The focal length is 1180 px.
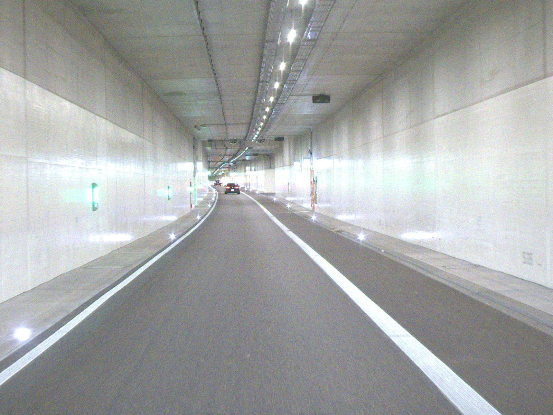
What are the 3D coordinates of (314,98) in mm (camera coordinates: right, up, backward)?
(1475, 4222, -46393)

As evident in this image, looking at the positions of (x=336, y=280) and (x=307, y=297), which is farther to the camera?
(x=336, y=280)

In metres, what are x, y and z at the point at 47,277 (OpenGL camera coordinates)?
(-3.41, -1.04, -17.63)

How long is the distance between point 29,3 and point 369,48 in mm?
14203

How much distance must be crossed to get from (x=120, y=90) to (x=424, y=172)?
8.21 metres

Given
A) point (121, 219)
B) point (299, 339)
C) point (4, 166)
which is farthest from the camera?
point (121, 219)

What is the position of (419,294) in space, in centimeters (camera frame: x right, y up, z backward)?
(212, -128, -1768)

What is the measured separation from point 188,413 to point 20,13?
30.0 feet

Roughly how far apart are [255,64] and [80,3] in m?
11.9

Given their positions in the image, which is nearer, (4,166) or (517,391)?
(517,391)

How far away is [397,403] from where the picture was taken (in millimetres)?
8698

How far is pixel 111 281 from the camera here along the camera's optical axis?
1904 centimetres

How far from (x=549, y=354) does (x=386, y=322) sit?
9.74 feet

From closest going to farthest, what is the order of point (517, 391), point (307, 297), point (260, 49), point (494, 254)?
1. point (517, 391)
2. point (307, 297)
3. point (494, 254)
4. point (260, 49)

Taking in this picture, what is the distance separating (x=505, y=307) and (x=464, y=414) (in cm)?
790

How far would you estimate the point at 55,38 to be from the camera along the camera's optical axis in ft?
61.2

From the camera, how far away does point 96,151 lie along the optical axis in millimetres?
23240

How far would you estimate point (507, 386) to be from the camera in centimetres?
948

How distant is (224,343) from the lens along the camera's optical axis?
11874mm

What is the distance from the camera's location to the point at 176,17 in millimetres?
23714

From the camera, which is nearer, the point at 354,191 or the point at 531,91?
the point at 531,91

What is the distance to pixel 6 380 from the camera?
939 centimetres

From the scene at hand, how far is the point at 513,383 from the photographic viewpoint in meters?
9.55
